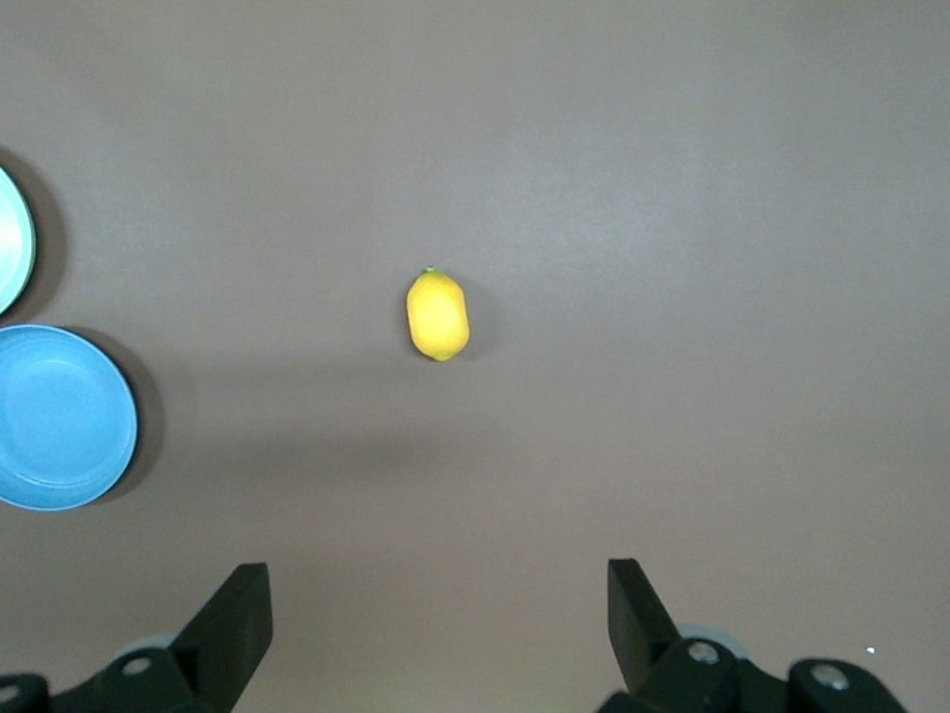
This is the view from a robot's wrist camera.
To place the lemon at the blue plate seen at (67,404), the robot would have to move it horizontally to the left in the image.
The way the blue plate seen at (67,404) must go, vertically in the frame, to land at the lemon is up.
